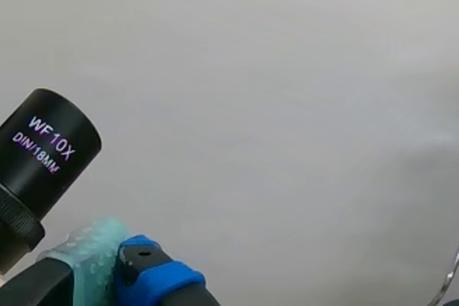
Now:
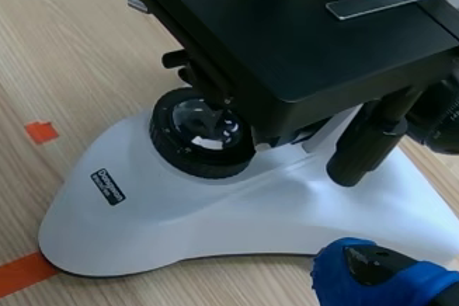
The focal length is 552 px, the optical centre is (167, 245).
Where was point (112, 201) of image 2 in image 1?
out of view
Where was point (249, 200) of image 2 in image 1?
out of view
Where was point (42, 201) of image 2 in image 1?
out of view
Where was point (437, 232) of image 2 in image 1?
out of view
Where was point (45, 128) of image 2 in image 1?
out of view
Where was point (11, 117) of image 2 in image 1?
out of view
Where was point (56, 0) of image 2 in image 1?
out of view
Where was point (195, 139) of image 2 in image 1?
out of view
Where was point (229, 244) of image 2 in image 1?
out of view
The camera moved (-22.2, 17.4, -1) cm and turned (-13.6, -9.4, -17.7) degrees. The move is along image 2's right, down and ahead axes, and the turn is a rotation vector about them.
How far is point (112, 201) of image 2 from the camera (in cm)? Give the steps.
Match in image 1: out of view, so can't triangulate
Depth by eye ≈ 30.7 cm
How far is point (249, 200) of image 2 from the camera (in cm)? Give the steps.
Match in image 1: out of view, so can't triangulate
Depth by eye ≈ 32.2 cm
